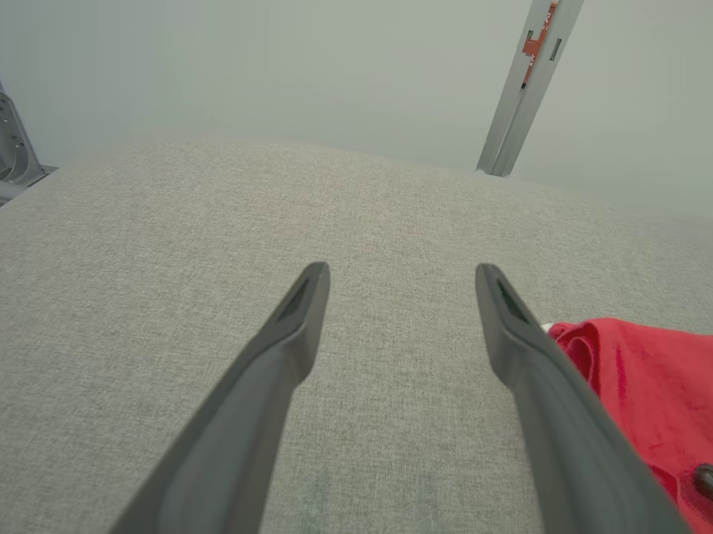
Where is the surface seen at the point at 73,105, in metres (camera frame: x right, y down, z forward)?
(-0.565, -0.324, 0.743)

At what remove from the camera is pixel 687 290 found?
0.28m

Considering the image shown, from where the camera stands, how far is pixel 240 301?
0.24 meters

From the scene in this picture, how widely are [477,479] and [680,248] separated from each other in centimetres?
34.7

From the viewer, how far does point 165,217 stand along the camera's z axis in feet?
0.96

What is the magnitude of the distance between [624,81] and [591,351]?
0.67m

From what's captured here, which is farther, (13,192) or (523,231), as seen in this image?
(13,192)

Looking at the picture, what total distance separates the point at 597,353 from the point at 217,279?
0.23 meters

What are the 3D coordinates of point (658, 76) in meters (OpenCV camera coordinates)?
(0.535, -0.339, 0.563)

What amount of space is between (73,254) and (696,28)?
88.7 cm

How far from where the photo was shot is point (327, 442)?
182 millimetres

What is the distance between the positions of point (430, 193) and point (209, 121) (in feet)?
1.84

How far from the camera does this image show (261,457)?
0.07 meters

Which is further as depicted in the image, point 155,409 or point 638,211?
point 638,211

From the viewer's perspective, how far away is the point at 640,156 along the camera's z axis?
25.81 inches

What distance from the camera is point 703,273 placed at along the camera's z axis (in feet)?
1.00

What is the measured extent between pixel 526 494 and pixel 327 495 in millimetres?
97

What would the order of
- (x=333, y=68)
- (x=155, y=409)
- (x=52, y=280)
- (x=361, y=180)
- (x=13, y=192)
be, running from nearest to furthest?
(x=155, y=409) < (x=52, y=280) < (x=361, y=180) < (x=333, y=68) < (x=13, y=192)

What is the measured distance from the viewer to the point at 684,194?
691mm

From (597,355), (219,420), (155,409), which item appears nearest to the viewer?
(219,420)

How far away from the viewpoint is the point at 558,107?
2.051ft

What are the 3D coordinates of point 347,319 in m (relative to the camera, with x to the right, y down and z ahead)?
(-0.005, 0.033, 0.233)

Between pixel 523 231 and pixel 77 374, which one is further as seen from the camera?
pixel 523 231
